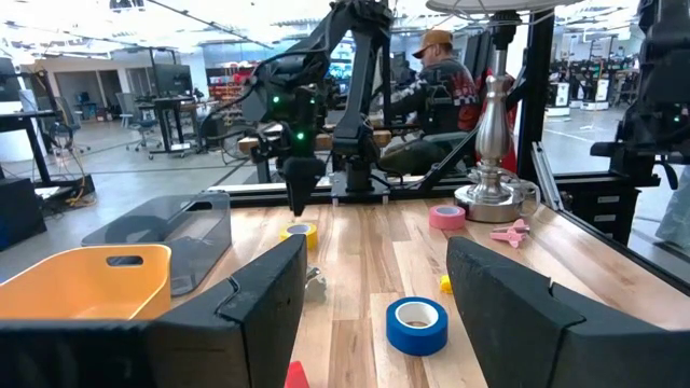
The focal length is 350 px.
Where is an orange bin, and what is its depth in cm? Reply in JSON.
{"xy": [94, 281], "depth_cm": 43.9}
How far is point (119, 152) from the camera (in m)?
4.982
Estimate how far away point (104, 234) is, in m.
0.507
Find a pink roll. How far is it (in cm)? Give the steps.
Pixel: (446, 215)
Endpoints: (429, 217), (465, 217)
Size in pixels = 465 - 429 = 36 px
Physical size ≈ 6.5 cm
Distance from the camera = focal length · physical size / size in pixels = 350 · 6.5 / 36 = 63.2 cm
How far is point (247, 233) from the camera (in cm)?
67.5
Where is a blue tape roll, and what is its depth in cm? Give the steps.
Pixel: (417, 338)
Endpoints: (386, 326), (446, 326)
Size in pixels = 446 - 386 = 60 px
Physical size ≈ 6.3 cm
Distance from the camera = focal length · physical size / size in pixels = 350 · 6.3 / 60 = 36.8 cm
